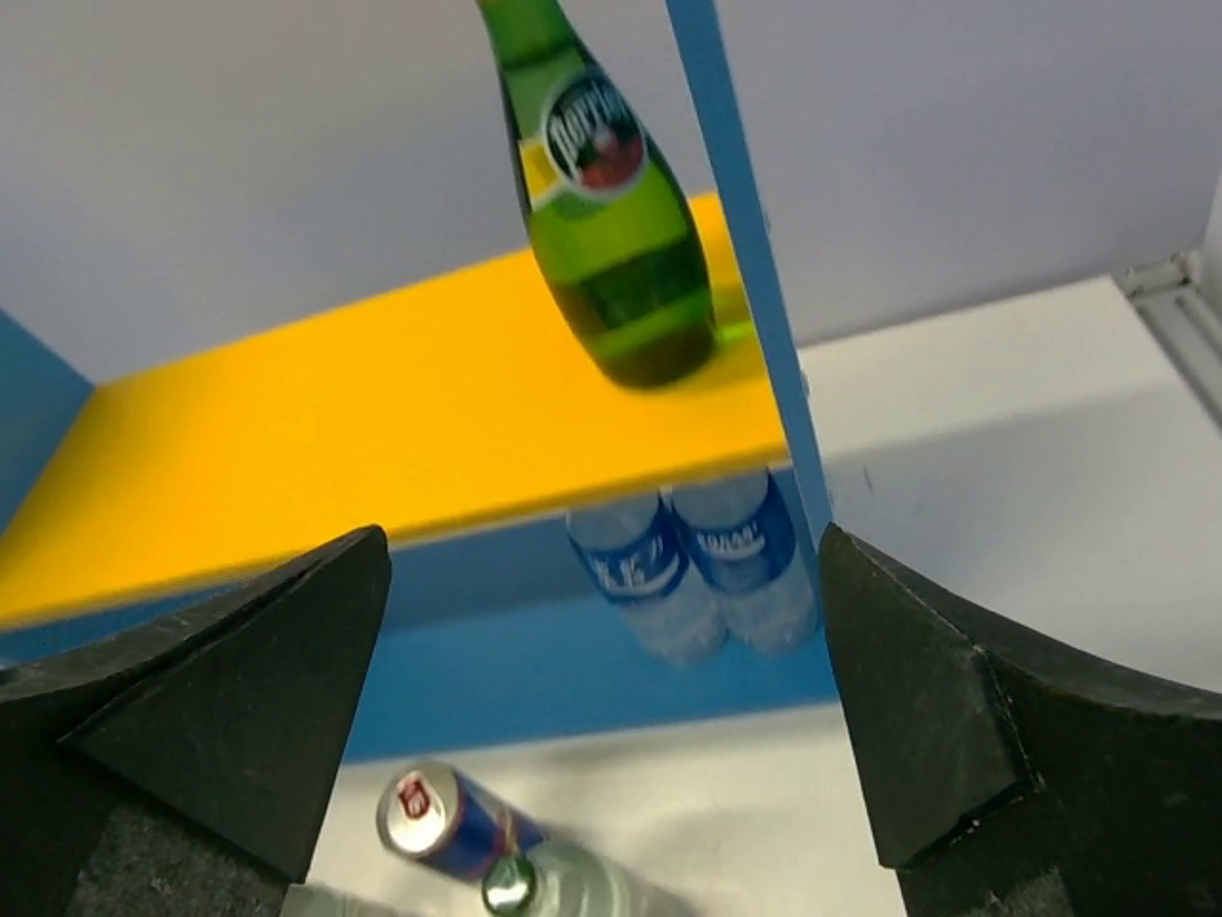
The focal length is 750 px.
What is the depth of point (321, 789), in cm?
12.0
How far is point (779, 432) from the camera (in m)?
0.31
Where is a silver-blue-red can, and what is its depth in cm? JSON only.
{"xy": [443, 822], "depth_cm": 40.5}
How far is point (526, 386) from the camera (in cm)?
38.6
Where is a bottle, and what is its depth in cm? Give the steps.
Pixel: (604, 209)
Opposite edges: (521, 209), (664, 161)
Size in the image = √((664 - 521)² + (209 - 161)²) = 151 px
Actual size ≈ 5.9 cm
Distance = focal length × actual size / size in the image = 750 × 5.9 / 151 = 29.3 cm
